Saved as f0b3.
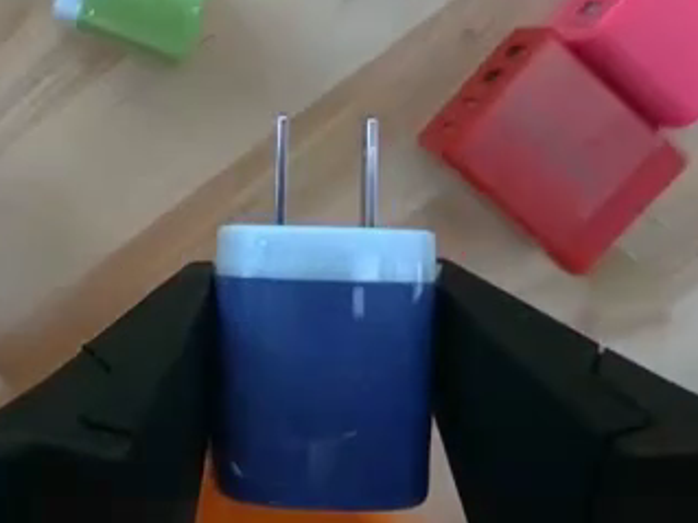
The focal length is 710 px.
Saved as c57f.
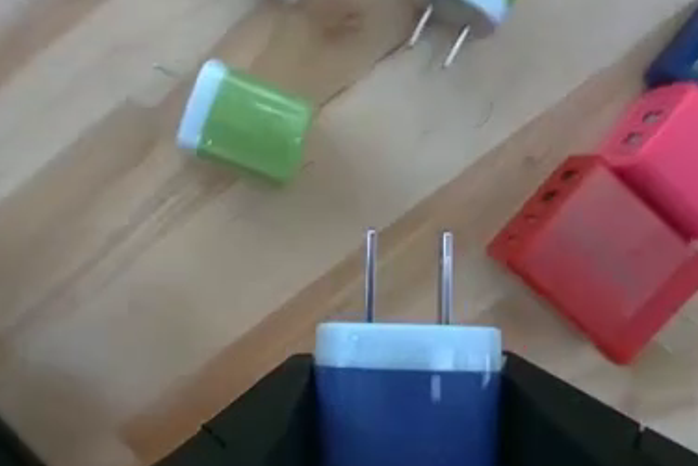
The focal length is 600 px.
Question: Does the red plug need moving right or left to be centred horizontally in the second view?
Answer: left

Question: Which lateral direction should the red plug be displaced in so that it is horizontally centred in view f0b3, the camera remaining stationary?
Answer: left

